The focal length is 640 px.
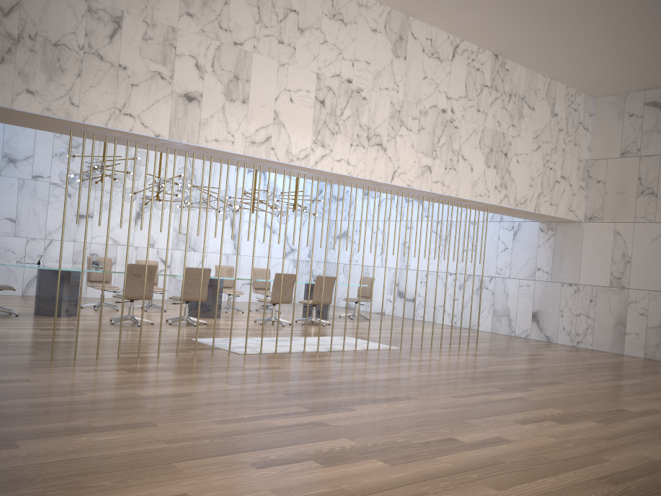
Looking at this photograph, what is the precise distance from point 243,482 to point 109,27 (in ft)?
16.7

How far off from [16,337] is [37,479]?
527 centimetres

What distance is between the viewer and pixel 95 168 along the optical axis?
1043 cm

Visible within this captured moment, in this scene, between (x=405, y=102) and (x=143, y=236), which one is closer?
(x=405, y=102)

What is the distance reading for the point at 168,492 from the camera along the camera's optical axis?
3374 mm

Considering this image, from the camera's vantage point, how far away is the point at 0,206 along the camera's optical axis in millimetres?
13324

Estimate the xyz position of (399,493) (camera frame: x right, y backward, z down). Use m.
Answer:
(0.40, -3.66, 1.41)

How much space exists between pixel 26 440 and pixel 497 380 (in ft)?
18.4

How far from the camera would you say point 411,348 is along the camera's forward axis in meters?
10.2

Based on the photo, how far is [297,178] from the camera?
13.9m

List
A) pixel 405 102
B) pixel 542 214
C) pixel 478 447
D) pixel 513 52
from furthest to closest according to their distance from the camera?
1. pixel 542 214
2. pixel 513 52
3. pixel 405 102
4. pixel 478 447

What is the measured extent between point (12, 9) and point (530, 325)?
36.7 feet

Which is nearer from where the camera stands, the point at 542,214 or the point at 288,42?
the point at 288,42

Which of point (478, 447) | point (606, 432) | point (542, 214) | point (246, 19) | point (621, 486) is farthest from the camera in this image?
point (542, 214)

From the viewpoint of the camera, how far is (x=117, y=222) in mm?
14931

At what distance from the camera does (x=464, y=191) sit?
10469 mm

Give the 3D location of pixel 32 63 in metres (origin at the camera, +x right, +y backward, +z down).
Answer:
(-2.90, -6.22, -1.80)

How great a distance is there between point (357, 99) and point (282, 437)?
5.57 m

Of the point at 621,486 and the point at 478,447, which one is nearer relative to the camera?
the point at 621,486

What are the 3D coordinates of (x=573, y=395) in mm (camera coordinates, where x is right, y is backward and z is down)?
(2776, -7320, 1686)

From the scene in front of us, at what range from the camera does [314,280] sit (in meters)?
14.3

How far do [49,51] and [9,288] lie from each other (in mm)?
5134

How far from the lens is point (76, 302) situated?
10.9 meters
